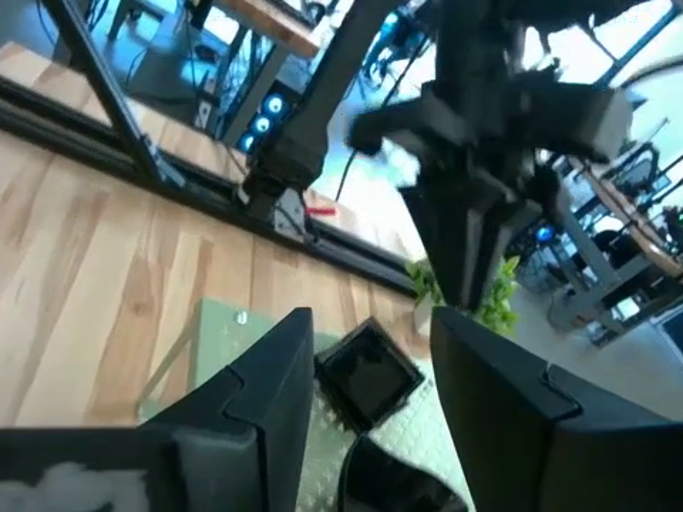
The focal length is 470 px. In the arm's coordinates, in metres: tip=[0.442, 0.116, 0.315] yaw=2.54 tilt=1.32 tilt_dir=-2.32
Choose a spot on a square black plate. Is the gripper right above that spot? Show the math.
Square black plate: pixel (367, 376)
Going straight down, the gripper lands: below the image
Offset right in the image ≈ 0.102 m
Offset up in the image ≈ 0.133 m
Image right, in the arm's axes = (cos(yaw), sin(yaw)) = (cos(2.54), sin(2.54)) = (-0.824, 0.566)
Image up, in the arm's axes = (-sin(yaw), cos(yaw)) = (-0.566, -0.824)
Move = offset right · image right + offset up · image up = 0.102 · (-0.824, 0.566) + 0.133 · (-0.566, -0.824) = (-0.159, -0.052) m
Goal = tip + move = (0.442, 0.116) + (-0.159, -0.052) = (0.283, 0.064) m
Length of the move = √((-0.159)² + (-0.052)²) = 0.167 m
Lined up (within 0.02 m)? 0.167 ≥ 0.02, so no
